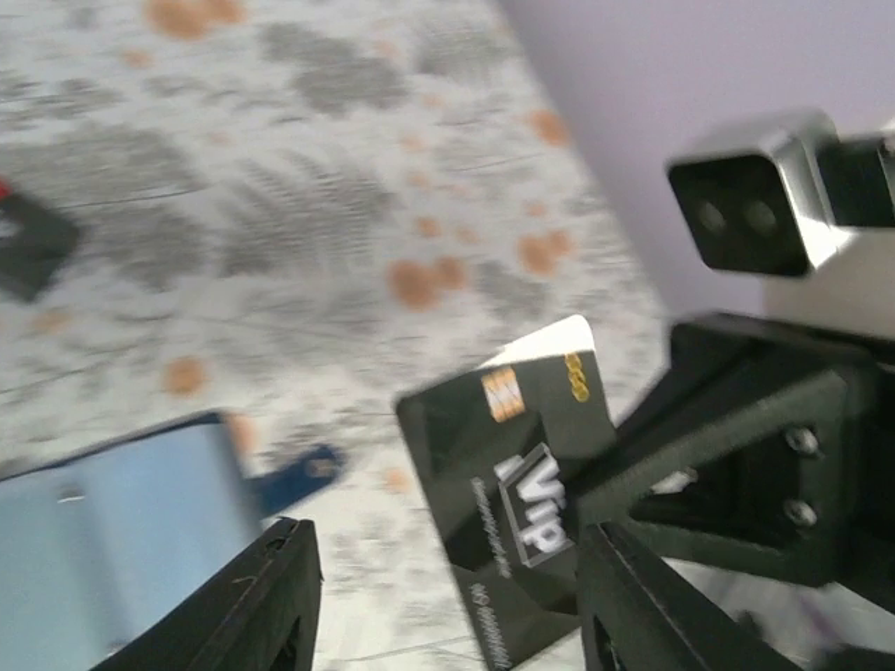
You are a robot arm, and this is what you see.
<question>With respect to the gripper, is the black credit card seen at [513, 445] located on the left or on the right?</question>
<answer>right</answer>
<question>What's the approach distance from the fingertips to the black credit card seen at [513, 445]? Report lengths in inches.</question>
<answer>roughly 2.1 in</answer>
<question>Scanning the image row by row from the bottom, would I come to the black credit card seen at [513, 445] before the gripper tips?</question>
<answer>no</answer>
